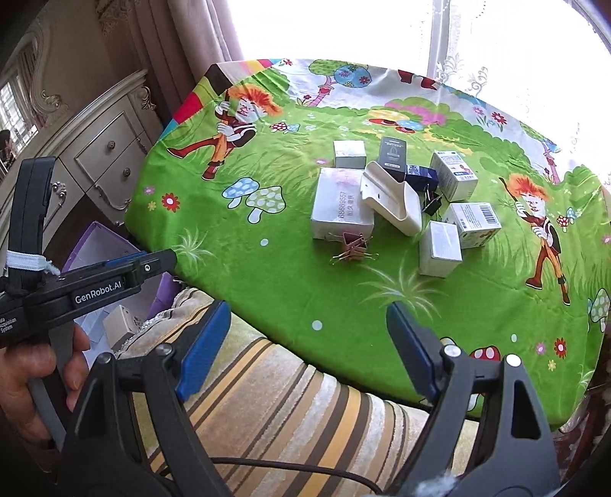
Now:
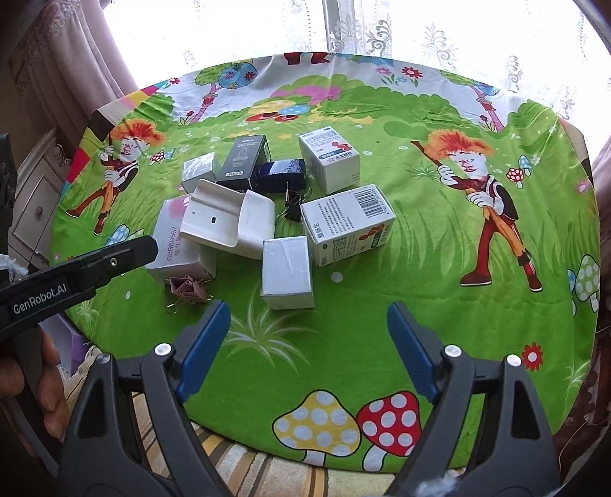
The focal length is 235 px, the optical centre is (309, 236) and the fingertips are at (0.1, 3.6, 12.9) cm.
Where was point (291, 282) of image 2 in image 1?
[451, 253]
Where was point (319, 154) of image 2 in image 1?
[453, 171]
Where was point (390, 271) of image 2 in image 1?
[488, 264]
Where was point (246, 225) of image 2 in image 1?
[409, 207]
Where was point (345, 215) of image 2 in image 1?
[476, 218]
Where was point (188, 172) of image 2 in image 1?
[343, 151]
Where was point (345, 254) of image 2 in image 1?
[466, 245]
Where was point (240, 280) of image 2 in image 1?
[390, 248]
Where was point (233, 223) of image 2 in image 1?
[390, 204]
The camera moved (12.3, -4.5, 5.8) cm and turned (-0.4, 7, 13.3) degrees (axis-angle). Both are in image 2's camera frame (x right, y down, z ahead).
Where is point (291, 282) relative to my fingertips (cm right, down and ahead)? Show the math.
Match in image 1: (451, 253)
Lens distortion: too large to triangulate
Depth ≈ 15.4 cm
Right of the camera = (x - centre x) * depth / focal length = (291 - 309) * 15.4 / 235 = -1.2 cm
Down from the camera = (y - centre y) * depth / focal length = (282 - 236) * 15.4 / 235 = 3.0 cm
From the fingertips = (right, down, depth) - fingertips = (-1.2, 3.0, 15.4) - (0.1, 3.6, 12.9) = (-1.3, -0.6, 2.5) cm
Between the fingers? no
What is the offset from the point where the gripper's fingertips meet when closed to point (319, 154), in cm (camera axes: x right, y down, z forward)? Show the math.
Match in image 1: (453, 171)
Lens distortion: too large to triangulate
Depth ≈ 22.2 cm
Right of the camera ≈ 1.0 cm
Down from the camera ≈ -8.1 cm
From the fingertips = (right, down, depth) - fingertips = (1.0, -8.1, 22.2) - (0.1, 3.6, 12.9) = (0.9, -11.7, 9.3) cm
Between the fingers? no
